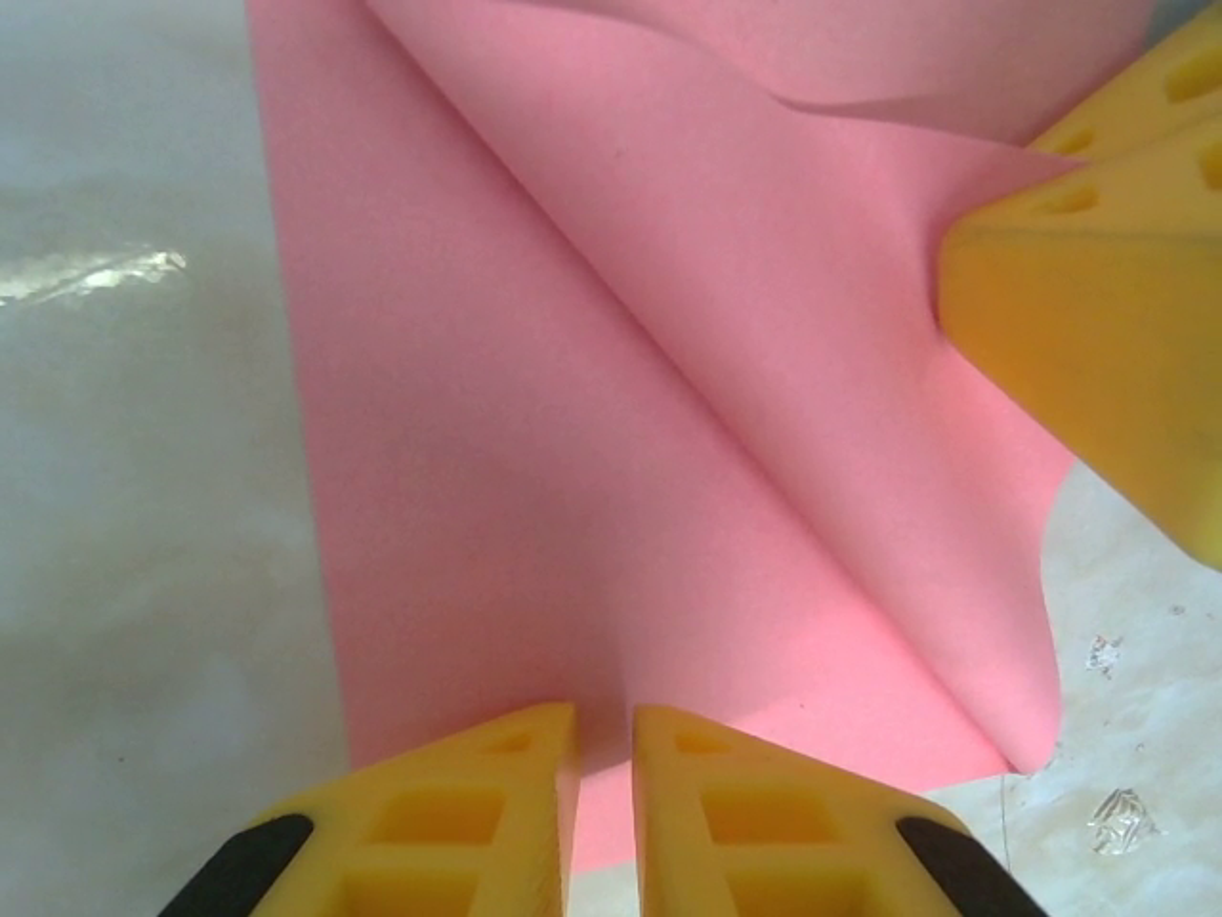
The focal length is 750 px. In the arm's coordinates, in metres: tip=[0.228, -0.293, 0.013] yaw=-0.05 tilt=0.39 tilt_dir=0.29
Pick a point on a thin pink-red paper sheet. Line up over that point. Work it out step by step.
Thin pink-red paper sheet: at (652, 440)
Going straight down, the gripper lands at: (602, 735)
Error right in the picture: about 0.005 m
Error up in the picture: about 0.039 m
Picture right, in the arm's axes = (cos(yaw), sin(yaw)) = (cos(-0.05), sin(-0.05)) = (0.999, -0.050)
Picture up, in the arm's axes = (-sin(yaw), cos(yaw)) = (0.050, 0.999)
Move = error right * picture right + error up * picture up = 0.005 * (0.999, -0.050) + 0.039 * (0.050, 0.999) = (0.007, 0.039) m
New position = tip + move = (0.228, -0.293) + (0.007, 0.039) = (0.235, -0.254) m
Length of the move = sqrt(0.007^2 + 0.039^2) = 0.040 m
Lined up before the move (within 0.02 m)? 0.040 >= 0.02, so no
